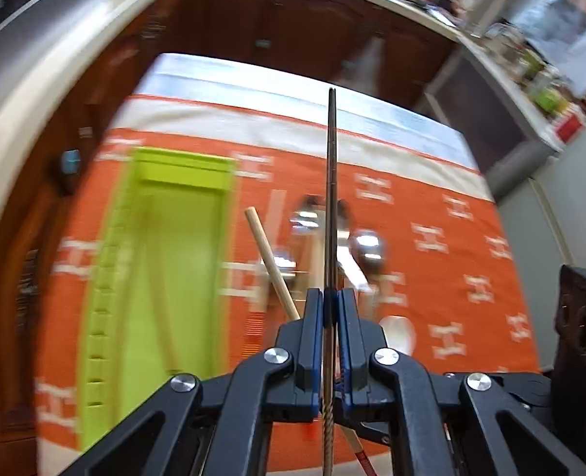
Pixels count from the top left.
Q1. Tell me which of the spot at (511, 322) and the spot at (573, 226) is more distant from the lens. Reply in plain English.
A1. The spot at (573, 226), by depth.

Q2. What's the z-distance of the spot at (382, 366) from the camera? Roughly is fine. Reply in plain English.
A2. I'd estimate 8 centimetres.

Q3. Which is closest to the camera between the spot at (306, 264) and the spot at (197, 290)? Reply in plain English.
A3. The spot at (197, 290) is nearer the lens.

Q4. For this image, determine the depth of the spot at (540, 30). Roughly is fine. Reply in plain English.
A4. About 72 centimetres.

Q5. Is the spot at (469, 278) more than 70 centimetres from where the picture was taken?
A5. nope

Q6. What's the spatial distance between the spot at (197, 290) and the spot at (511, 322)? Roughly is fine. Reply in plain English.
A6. They're about 45 centimetres apart.

